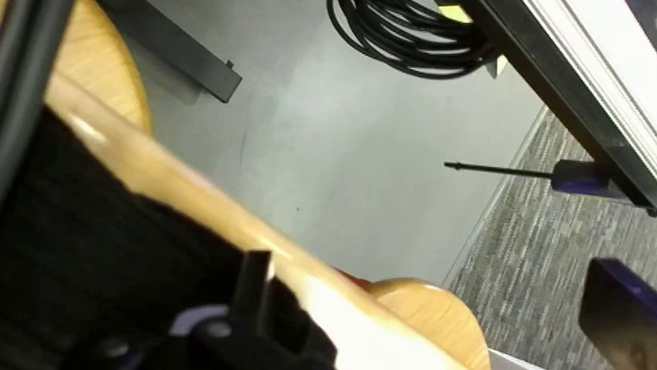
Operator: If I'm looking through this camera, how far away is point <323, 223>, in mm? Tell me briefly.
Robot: From the lens, point <323, 223> is about 1428 millimetres away.
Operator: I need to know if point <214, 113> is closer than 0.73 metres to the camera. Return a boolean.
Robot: false
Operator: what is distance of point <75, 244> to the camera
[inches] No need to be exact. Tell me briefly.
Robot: The distance between the lens and point <75, 244> is 5 inches.
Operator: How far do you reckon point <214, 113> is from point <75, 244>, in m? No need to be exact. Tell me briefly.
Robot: Between point <214, 113> and point <75, 244>, the distance is 1.12 metres.
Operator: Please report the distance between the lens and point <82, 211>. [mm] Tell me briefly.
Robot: The camera is separated from point <82, 211> by 135 millimetres.
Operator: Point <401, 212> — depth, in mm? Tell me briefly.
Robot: The depth of point <401, 212> is 1574 millimetres.
